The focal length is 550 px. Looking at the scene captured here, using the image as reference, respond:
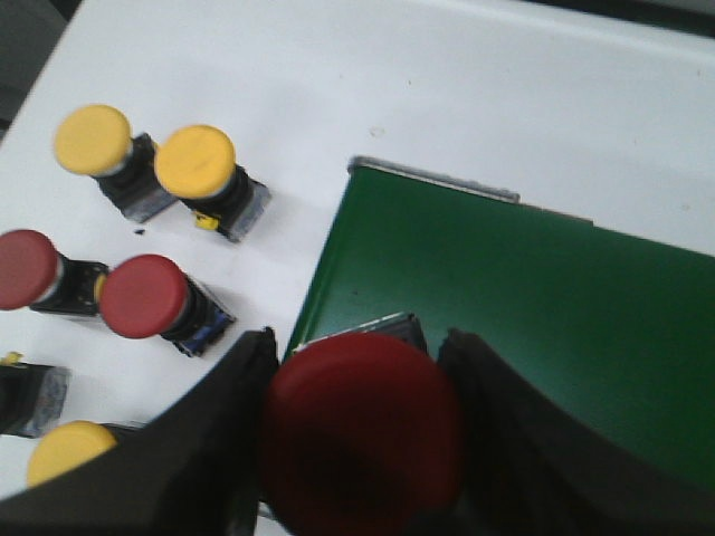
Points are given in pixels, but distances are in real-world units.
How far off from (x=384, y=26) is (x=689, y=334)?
254mm

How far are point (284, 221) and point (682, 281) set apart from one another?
0.671 feet

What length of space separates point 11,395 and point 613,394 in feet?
0.897

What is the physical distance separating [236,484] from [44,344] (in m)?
0.275

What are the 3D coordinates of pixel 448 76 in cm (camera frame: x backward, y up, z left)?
(-34.6, 10.5, -5.7)

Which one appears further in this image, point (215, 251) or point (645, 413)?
point (215, 251)

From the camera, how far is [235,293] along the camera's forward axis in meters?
0.314

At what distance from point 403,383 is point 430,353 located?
0.451 ft

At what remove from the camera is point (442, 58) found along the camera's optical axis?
35.0 centimetres

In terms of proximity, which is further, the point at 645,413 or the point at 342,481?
the point at 645,413

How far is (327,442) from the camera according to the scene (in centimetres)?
9.6

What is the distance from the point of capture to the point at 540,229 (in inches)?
9.52

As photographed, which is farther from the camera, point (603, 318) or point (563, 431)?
point (603, 318)

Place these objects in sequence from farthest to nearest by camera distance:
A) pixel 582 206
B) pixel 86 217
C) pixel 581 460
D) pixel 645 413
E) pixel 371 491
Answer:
pixel 86 217, pixel 582 206, pixel 645 413, pixel 371 491, pixel 581 460

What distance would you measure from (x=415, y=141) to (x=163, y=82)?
6.70 inches

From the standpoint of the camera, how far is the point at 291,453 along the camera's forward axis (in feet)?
0.316

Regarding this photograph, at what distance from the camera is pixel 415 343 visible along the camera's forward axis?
0.559ft

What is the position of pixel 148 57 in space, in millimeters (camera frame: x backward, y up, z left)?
(-369, 124, 141)

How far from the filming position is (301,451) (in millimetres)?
96

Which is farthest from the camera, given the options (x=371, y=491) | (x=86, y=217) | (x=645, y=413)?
(x=86, y=217)

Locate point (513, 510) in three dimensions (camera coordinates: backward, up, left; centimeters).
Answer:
(-8.1, -3.9, -2.3)

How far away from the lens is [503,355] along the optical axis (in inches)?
8.98

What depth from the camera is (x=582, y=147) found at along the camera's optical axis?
1.060 feet
